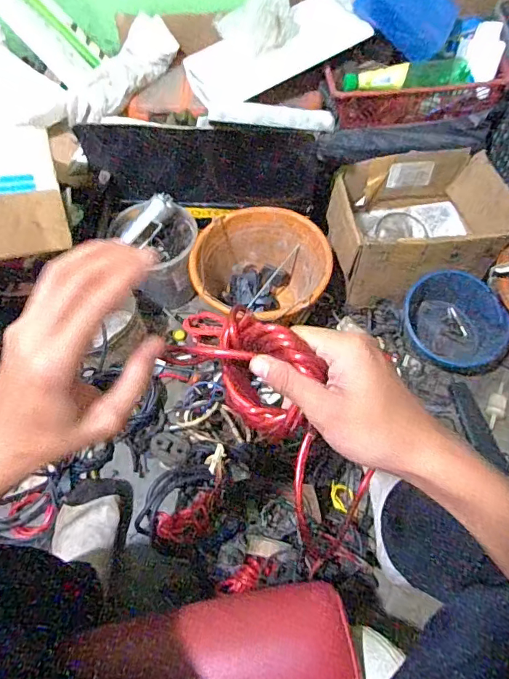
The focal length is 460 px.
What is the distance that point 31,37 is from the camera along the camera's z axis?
2.710ft

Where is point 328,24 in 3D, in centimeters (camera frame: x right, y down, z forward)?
(14.3, -61.0, 85.1)

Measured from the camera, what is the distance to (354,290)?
0.92 metres

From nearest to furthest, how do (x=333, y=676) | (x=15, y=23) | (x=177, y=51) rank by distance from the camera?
(x=333, y=676)
(x=15, y=23)
(x=177, y=51)

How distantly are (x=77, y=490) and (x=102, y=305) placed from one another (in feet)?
1.90

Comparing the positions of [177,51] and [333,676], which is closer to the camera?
[333,676]

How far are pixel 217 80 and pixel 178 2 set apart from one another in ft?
0.63

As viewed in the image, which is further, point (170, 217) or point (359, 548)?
point (170, 217)

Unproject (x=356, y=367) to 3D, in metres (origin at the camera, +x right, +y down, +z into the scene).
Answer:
(0.062, 0.016, 0.284)

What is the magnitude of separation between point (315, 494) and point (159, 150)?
0.66 m

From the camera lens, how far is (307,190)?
902 millimetres

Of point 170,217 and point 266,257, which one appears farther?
point 266,257

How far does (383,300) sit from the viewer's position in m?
0.93

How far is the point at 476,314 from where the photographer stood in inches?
35.07

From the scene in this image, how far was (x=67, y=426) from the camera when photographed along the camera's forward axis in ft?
0.87

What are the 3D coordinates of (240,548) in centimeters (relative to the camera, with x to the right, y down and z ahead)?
(-2.1, 31.0, 70.4)

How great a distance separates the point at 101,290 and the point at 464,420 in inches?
30.27

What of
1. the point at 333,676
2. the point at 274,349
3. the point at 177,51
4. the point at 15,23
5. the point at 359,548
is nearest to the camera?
the point at 274,349

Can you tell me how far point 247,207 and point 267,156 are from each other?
0.11m

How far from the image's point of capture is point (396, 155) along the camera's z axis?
0.89m

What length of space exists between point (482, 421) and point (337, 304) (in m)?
0.34

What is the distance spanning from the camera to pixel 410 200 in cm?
98.2

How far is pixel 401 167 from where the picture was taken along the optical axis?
2.957 ft
